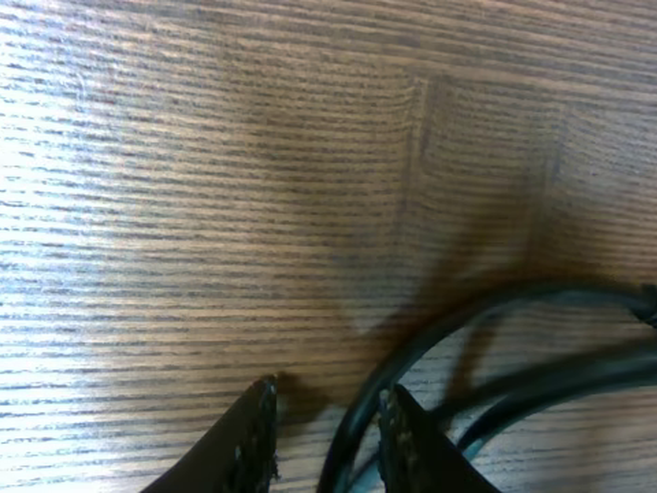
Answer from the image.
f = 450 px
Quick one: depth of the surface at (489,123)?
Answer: Approx. 100 millimetres.
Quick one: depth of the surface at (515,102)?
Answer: Approx. 100 millimetres.
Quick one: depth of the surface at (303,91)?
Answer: Approx. 88 millimetres.
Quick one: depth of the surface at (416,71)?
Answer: Approx. 93 millimetres.
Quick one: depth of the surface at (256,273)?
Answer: Approx. 92 millimetres.
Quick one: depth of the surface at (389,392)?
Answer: Approx. 94 millimetres.
